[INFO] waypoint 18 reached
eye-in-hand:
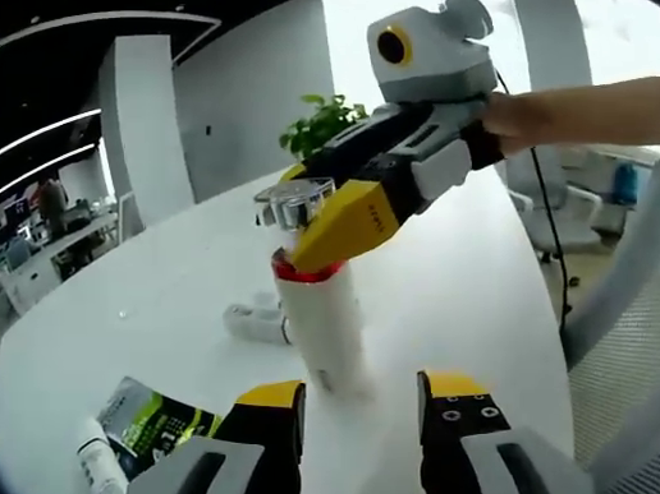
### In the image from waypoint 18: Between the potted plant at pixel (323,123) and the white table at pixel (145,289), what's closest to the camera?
the white table

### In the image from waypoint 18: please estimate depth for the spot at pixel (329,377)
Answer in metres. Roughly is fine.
0.18 metres

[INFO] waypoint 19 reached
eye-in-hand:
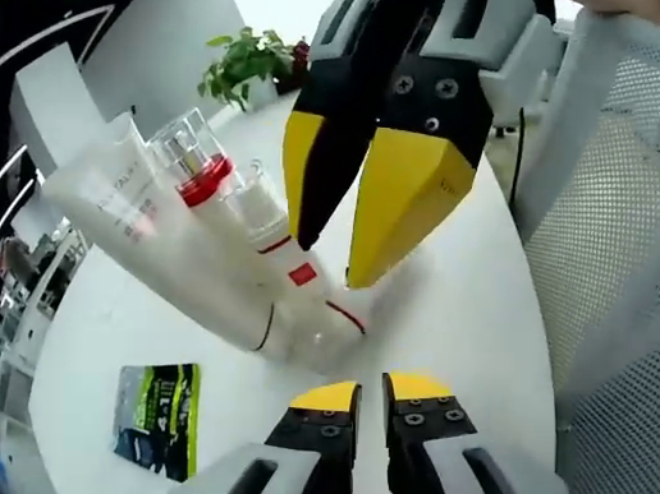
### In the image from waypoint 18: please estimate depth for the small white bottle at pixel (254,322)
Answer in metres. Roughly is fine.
0.26 metres

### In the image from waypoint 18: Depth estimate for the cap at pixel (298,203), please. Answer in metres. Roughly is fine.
0.13 metres

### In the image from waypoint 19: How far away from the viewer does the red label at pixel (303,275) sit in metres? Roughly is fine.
0.17 metres

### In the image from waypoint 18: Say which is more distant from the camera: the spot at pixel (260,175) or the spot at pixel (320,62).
the spot at pixel (260,175)

